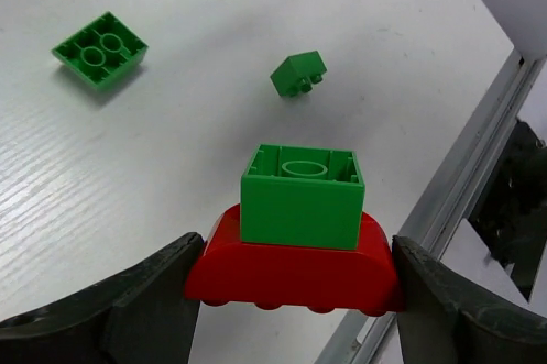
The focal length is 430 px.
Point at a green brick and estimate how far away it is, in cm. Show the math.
Pixel: (302, 197)
Edge pixels: (239, 191), (362, 201)
Apparent span = sqrt((362 - 239)^2 + (201 - 191)^2) = 123 px
Physical span: about 3.1 cm
Depth = focal length * physical span / apparent span = 430 * 3.1 / 123 = 10.8 cm
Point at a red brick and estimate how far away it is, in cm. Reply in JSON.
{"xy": [299, 279], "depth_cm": 11.6}
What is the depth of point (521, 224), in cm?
48.6
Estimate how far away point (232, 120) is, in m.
0.327
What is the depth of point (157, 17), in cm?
31.7
